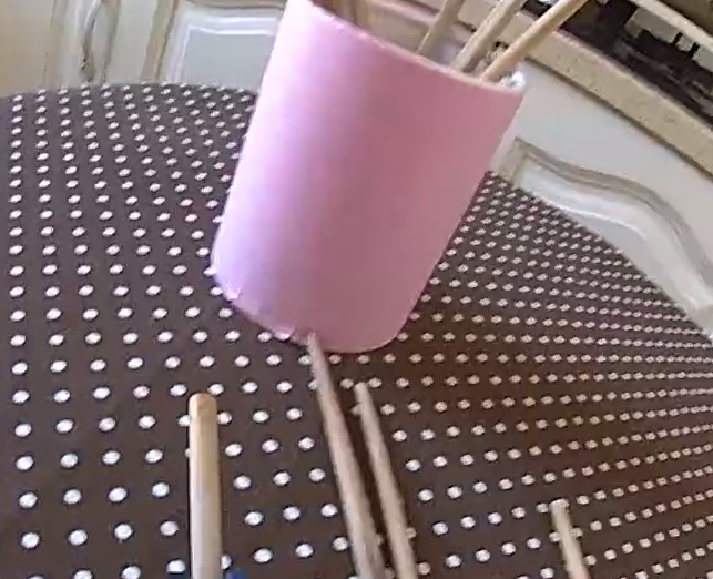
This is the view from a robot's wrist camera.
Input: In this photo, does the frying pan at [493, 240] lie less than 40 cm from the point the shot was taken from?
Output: This image doesn't seem to have a frying pan in it.
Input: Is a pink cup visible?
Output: yes
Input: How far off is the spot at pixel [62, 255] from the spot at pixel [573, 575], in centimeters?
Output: 21.1 cm
